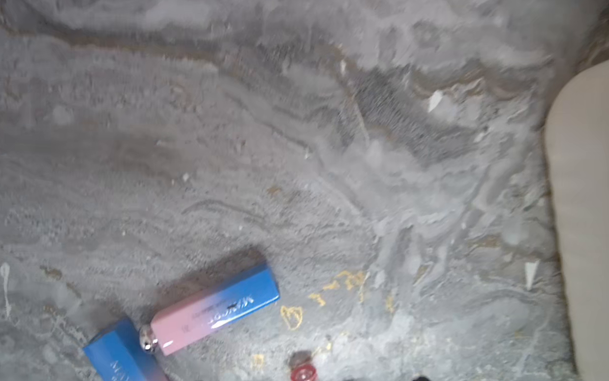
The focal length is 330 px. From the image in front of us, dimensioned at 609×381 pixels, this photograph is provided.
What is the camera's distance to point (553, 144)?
0.207 m

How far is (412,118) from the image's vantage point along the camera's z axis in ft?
0.678

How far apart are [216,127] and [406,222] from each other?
0.422ft

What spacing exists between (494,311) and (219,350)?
0.185 meters

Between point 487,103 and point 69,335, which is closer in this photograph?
point 69,335

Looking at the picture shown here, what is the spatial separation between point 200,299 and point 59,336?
84 millimetres

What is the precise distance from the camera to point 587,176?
0.183 m

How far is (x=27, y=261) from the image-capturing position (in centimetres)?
18.2

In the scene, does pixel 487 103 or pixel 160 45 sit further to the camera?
pixel 487 103

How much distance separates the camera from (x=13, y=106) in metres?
0.177

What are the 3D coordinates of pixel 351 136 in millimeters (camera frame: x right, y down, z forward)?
(29, -30, 202)

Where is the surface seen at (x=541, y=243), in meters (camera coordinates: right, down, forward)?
(0.164, 0.035, 0.224)

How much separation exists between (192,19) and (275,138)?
0.244ft

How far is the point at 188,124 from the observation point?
0.189m

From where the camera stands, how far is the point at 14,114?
0.581 ft

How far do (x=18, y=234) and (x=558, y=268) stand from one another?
0.337m

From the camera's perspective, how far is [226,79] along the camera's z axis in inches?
7.50

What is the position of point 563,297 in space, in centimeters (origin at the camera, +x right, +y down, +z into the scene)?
(18.5, 7.2, 23.0)

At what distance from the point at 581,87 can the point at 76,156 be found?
0.285 meters

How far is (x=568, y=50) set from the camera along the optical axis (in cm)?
21.8
